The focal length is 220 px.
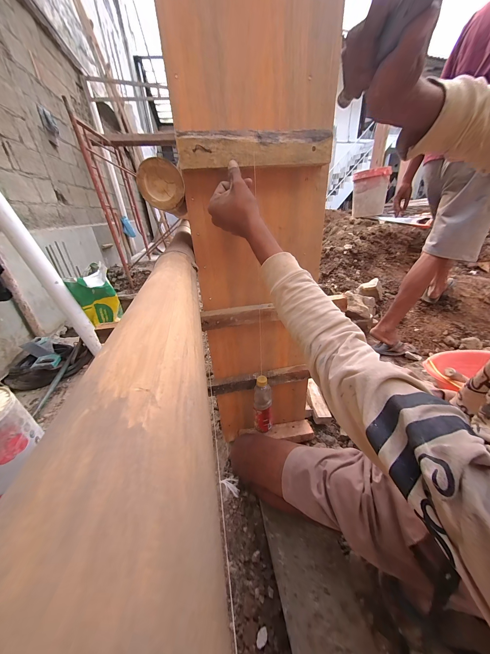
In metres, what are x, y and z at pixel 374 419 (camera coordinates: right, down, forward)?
(0.128, 0.091, 0.216)

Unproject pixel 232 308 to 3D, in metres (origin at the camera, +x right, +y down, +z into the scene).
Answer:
(-0.031, -0.046, 0.538)

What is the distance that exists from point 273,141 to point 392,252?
179.0cm

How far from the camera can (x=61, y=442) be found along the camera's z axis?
0.064 metres

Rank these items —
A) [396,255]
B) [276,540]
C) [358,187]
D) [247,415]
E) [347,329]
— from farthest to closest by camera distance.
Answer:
[358,187] → [396,255] → [247,415] → [276,540] → [347,329]

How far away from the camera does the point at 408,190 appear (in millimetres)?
1191

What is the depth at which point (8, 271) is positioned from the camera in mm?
1398

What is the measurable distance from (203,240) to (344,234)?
74.34 inches

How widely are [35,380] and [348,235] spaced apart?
7.860ft

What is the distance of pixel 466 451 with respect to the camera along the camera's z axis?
0.158 m

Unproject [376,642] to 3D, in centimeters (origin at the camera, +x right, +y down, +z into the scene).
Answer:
(24.8, 59.5, 41.3)

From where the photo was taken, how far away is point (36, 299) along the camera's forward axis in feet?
5.204

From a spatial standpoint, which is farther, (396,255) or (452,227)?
(396,255)

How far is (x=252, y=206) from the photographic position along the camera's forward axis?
358 millimetres

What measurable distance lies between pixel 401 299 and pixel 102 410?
1.365 meters

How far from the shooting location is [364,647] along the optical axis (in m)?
0.408

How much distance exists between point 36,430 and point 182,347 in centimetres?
82.7

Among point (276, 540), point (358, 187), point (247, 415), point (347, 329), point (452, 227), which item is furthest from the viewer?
point (358, 187)

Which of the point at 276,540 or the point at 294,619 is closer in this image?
the point at 294,619

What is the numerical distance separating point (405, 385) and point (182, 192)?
0.419 metres

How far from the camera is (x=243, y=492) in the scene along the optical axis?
70.9 centimetres

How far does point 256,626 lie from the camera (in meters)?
0.465

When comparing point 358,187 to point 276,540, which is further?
point 358,187
